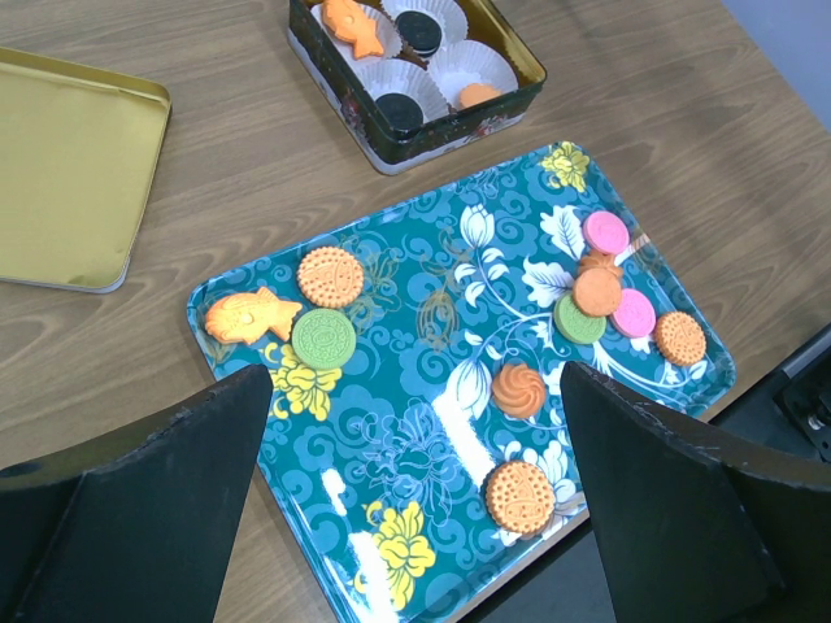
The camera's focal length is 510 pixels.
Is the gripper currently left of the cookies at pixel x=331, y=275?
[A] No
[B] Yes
A
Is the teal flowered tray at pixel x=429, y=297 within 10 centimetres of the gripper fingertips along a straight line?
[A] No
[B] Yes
A
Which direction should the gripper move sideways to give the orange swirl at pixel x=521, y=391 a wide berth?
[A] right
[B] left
B
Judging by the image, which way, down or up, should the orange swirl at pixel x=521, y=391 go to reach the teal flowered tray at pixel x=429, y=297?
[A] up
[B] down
A
